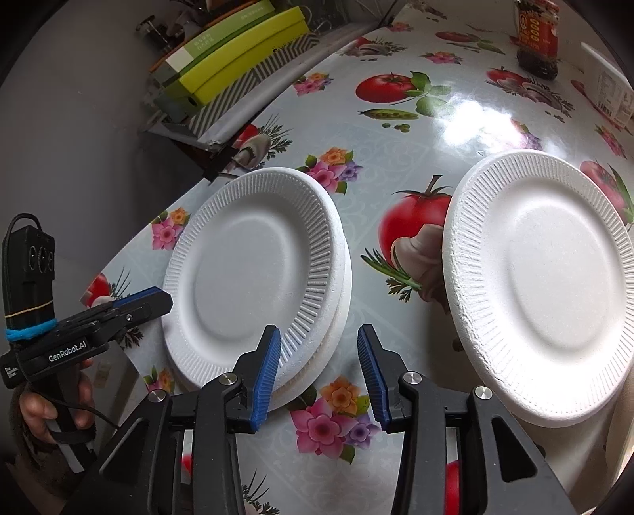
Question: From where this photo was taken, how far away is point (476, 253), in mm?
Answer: Maybe 110 millimeters.

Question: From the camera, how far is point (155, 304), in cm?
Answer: The depth is 15.7 centimeters.

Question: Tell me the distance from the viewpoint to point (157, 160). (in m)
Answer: It's 0.782 meters away.

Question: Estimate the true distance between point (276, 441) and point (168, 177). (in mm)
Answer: Straight line: 1087 millimeters.

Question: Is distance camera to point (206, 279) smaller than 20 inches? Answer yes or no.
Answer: Yes

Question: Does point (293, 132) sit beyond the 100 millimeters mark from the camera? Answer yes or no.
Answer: Yes

